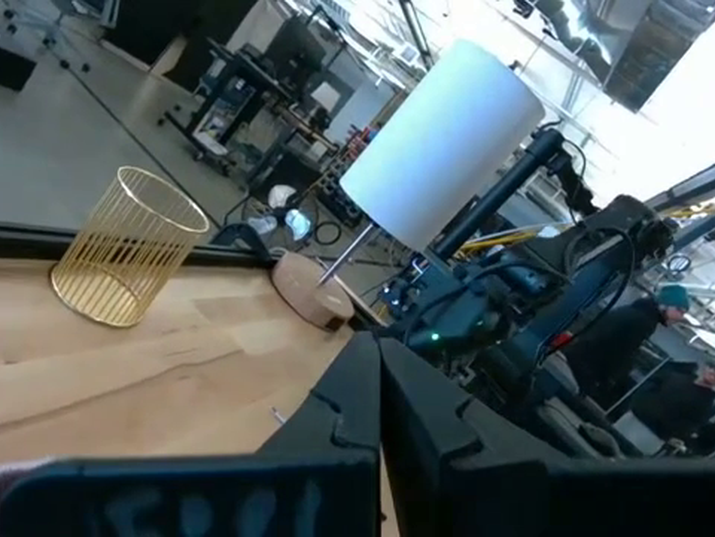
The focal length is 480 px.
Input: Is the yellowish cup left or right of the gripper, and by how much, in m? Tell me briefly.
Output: Close to 0.165m to the left.
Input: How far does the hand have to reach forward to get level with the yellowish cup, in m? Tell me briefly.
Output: I'd say 0.246m.
